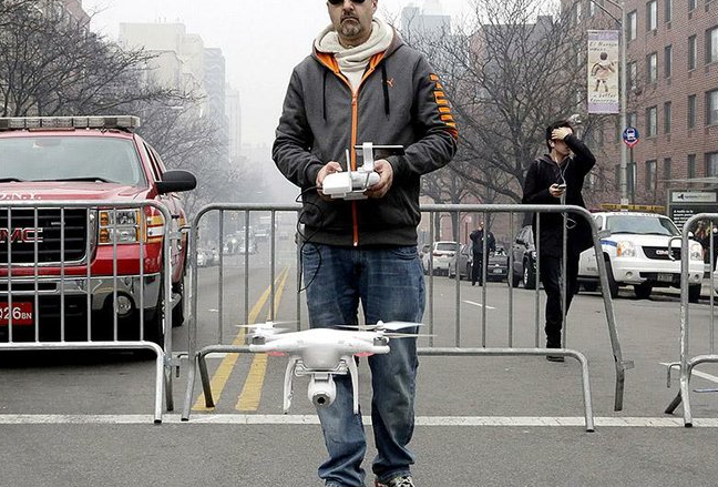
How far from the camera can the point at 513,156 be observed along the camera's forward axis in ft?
141

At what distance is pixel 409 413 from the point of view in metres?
4.56

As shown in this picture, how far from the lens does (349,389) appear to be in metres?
4.35

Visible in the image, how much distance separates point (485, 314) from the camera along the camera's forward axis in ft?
25.6

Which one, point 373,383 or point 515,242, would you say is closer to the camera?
point 373,383

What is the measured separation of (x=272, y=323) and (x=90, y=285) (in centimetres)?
496

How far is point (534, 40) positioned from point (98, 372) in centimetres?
3547

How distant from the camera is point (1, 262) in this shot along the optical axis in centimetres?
860

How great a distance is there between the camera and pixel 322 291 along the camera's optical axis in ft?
14.8

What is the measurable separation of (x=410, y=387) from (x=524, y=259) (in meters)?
5.56

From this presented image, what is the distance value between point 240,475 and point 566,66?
3698cm

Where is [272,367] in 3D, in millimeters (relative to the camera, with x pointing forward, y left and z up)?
(9099, 696, -993)

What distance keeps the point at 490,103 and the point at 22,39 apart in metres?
16.5

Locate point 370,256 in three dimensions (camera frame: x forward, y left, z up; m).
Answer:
(4.49, -0.05, -0.05)

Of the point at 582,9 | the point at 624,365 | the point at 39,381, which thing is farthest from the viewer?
the point at 582,9

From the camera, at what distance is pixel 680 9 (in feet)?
184

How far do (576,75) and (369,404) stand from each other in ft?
113

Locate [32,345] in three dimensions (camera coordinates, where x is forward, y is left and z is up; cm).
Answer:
(755, 217, -68)

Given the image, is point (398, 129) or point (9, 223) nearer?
point (398, 129)

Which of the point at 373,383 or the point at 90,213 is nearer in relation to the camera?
the point at 373,383

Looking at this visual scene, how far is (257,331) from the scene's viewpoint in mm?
3903

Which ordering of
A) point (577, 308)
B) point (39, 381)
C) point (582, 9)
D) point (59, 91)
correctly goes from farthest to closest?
point (582, 9) → point (59, 91) → point (577, 308) → point (39, 381)

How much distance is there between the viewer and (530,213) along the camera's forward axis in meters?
8.06
